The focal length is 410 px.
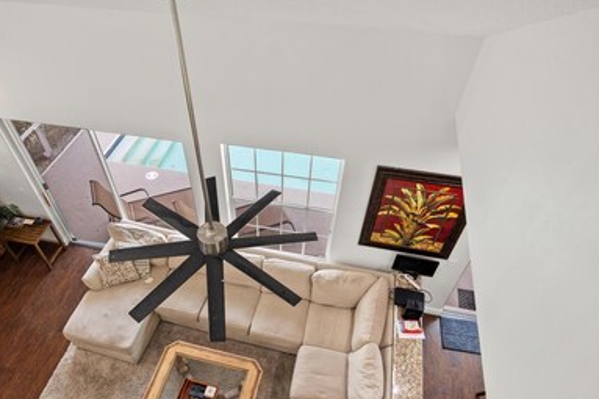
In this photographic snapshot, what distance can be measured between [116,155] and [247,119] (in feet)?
14.9

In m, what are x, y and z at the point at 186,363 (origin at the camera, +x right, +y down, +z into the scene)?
(-1.21, 1.75, 4.14)

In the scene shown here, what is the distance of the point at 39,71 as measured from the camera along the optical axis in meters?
3.61

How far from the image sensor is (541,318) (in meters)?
1.49

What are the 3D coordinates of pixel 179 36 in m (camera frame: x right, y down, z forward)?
(-0.48, -0.62, 1.64)

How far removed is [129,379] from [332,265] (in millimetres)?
2552

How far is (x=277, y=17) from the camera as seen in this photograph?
2.74m

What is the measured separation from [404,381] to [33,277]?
15.1ft

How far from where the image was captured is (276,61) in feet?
10.9

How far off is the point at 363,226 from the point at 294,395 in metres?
1.81

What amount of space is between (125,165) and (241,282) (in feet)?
12.3

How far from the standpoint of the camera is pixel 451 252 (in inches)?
172

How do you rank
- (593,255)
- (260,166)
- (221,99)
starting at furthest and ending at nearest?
(260,166) > (221,99) > (593,255)

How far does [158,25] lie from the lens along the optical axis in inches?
125

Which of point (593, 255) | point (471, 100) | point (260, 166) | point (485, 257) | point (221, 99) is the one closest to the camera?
point (593, 255)

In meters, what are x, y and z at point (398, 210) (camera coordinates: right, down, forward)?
(0.92, 0.13, 4.15)

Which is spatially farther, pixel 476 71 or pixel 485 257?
pixel 476 71

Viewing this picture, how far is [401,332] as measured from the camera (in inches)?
164

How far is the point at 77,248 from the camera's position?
541 cm

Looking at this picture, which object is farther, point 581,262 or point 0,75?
point 0,75

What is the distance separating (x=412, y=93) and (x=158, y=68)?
2019mm

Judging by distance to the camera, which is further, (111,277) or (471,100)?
(111,277)

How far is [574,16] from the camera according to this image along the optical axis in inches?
63.8
